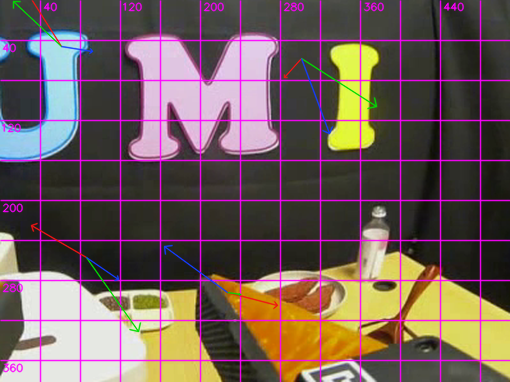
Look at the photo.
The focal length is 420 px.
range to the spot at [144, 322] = 73.3 centimetres
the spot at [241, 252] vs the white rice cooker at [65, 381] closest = The white rice cooker at [65, 381]
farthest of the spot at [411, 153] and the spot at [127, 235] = The spot at [411, 153]
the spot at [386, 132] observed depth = 107.3 centimetres
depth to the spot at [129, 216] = 87.9 centimetres
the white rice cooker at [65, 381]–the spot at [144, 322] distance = 39.7 centimetres
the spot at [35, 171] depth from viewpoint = 76.5 centimetres
